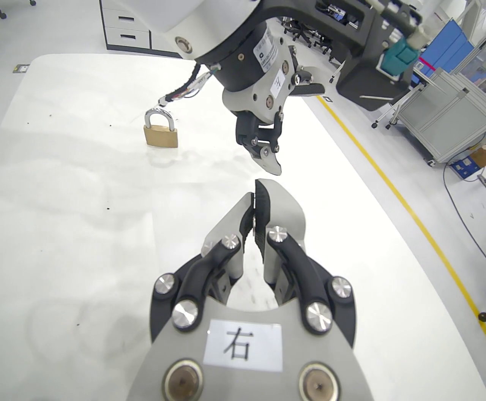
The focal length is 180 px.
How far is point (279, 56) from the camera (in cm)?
16.5
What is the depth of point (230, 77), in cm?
14.9
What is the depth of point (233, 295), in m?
0.19
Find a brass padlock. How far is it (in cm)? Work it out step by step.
Location: (157, 135)
Endpoints: (144, 127), (174, 127)
Size in pixels = 174 - 144 = 30 px
True size: about 4.3 cm
Depth = focal length * true size / size in pixels = 180 * 4.3 / 30 = 25.8 cm
